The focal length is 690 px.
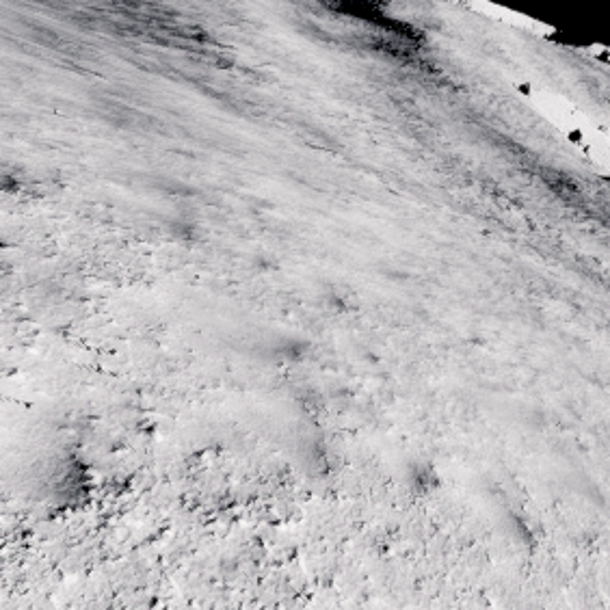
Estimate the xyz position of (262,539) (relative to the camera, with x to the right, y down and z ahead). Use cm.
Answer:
(-27, 151, 421)

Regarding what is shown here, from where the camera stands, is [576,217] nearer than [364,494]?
No

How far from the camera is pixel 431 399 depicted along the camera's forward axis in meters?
7.95

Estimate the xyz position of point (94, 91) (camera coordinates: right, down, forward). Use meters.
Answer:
(-3.81, -3.66, 13.57)

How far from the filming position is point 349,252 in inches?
482

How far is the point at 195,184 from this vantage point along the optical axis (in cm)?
1099

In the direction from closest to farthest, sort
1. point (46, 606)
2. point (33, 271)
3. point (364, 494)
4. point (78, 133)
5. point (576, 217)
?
point (46, 606)
point (364, 494)
point (33, 271)
point (78, 133)
point (576, 217)

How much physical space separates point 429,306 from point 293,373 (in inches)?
220

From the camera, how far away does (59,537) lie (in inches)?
135

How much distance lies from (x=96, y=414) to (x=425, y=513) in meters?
2.76

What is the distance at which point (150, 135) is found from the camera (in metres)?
12.5

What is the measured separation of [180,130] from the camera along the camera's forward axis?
14.3 m

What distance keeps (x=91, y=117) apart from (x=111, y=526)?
901 cm

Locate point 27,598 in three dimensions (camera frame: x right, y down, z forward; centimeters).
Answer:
(-130, 137, 301)

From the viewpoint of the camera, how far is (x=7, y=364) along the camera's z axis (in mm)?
4549

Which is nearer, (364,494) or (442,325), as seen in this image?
(364,494)

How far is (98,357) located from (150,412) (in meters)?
0.65

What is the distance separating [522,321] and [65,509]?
41.5 feet

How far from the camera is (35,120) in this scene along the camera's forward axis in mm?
9616

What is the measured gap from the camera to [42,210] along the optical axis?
6.93 meters

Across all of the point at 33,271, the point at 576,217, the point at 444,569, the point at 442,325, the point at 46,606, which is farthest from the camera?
the point at 576,217

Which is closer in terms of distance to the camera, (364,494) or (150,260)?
(364,494)

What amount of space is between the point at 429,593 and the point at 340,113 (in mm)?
46244
